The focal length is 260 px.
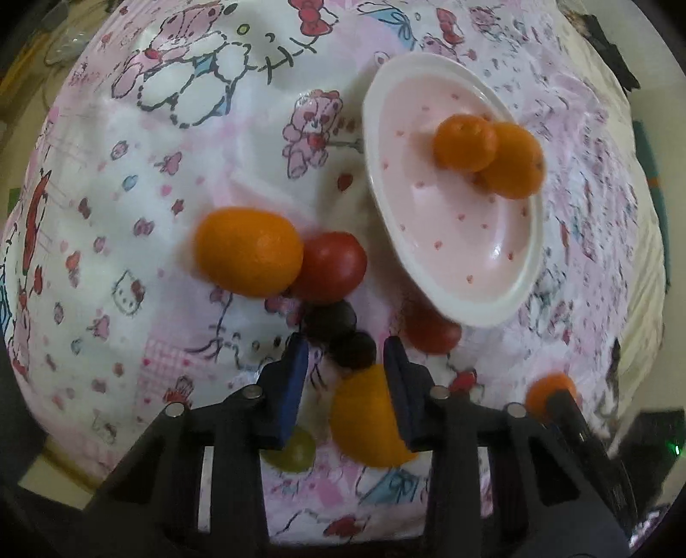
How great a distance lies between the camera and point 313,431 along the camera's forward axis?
13.6 centimetres

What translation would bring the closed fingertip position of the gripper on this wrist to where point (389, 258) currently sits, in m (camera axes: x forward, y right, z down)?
(0.020, 0.026, -0.045)

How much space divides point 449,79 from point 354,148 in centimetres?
11.3

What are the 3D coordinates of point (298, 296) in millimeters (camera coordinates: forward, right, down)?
(122, -21, 10)

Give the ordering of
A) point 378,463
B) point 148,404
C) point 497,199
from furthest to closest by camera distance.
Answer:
point 497,199, point 378,463, point 148,404

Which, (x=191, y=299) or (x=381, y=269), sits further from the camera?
(x=381, y=269)

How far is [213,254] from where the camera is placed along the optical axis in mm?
86

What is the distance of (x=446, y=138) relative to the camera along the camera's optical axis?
0.143 meters

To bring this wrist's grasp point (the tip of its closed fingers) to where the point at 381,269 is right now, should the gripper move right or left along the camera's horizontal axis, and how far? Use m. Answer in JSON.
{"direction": "right", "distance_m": 0.022}

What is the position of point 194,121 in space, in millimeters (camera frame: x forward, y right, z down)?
(94, -70, -72)

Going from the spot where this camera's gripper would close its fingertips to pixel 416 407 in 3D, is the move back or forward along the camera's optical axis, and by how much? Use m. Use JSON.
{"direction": "back", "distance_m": 0.057}

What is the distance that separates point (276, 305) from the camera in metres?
0.128

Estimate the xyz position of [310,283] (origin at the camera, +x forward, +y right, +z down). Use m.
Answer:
(0.117, -0.015, 0.004)

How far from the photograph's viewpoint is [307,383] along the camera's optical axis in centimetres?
13.5

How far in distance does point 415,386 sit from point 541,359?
26.5cm

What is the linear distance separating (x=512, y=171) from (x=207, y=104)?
0.194 m

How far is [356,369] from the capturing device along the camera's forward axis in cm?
14.1

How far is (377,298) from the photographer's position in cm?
15.0

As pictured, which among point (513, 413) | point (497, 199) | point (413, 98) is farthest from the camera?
point (497, 199)

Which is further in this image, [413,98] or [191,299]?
[413,98]

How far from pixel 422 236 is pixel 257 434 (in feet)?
0.455

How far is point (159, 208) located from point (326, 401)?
0.438 feet

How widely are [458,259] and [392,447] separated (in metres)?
0.129

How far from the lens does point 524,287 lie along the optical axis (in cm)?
18.0

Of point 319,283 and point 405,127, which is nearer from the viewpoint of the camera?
point 319,283

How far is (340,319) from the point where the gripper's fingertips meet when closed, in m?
0.012

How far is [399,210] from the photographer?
14.6cm
